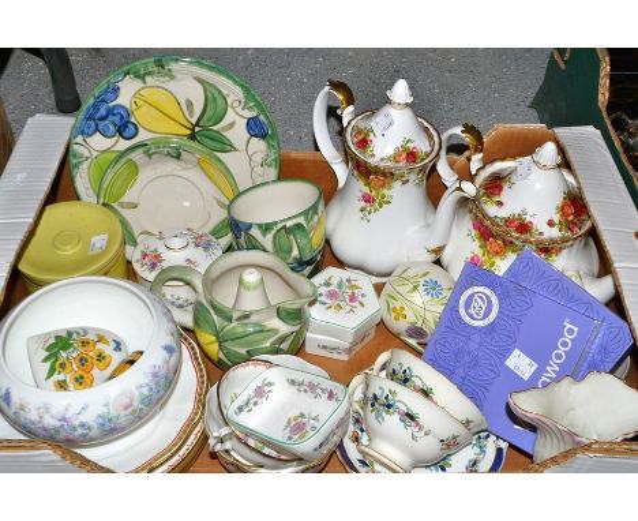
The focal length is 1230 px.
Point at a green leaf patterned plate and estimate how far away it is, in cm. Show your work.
Pixel: (176, 116)
Edge pixels: (75, 122), (271, 122)
Span in the image = 271 - 75 = 196 px
Physical span ~ 25.3 cm
Depth = focal length * physical span / span in the image = 1230 * 25.3 / 196 = 158.8 cm
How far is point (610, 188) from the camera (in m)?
1.47
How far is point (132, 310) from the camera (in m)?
1.42
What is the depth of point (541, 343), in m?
1.42
